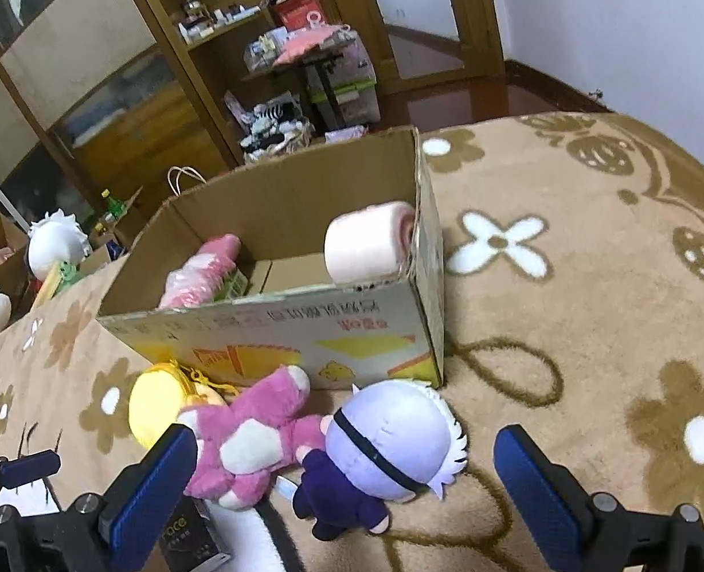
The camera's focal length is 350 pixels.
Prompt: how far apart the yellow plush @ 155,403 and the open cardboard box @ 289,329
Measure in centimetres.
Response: 14.7 cm

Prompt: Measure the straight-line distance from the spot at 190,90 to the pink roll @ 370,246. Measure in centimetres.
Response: 127.3 cm

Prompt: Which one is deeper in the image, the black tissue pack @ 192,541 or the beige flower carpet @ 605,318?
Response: The beige flower carpet

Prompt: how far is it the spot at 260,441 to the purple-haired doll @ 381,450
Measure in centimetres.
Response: 8.2 cm

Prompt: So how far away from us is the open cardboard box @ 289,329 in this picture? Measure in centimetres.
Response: 18.3 cm

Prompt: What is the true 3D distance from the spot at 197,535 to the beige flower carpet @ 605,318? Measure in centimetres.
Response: 32.5 cm

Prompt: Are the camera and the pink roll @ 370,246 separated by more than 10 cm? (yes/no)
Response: Yes

